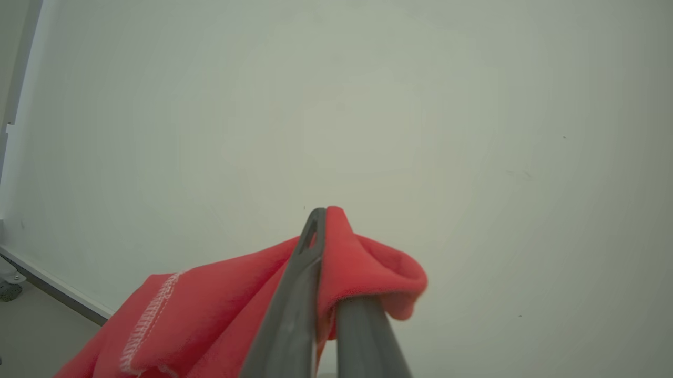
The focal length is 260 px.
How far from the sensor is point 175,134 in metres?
0.664

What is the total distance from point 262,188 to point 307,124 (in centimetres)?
19.4

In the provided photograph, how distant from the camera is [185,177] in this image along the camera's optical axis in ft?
2.202

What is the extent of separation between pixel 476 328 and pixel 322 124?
599 mm

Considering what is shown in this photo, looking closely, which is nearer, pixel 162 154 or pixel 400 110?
pixel 400 110

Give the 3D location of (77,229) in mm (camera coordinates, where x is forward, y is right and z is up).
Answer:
(737, -778, -57)

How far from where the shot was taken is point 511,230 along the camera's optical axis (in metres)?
0.556

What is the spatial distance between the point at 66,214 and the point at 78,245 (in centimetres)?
10.0

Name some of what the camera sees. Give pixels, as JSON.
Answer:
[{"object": "clothing", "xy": [368, 263]}]

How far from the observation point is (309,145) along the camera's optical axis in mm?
612

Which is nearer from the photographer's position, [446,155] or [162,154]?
[446,155]

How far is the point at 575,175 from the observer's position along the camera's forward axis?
1.687 feet

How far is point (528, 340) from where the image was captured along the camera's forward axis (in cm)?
57.5

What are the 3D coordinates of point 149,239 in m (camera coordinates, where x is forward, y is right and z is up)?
(0.703, -0.524, -0.080)

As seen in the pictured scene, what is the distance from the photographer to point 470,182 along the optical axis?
558 mm

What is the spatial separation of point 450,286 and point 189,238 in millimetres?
676

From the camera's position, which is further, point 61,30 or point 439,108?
point 61,30

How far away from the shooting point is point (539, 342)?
0.571 m
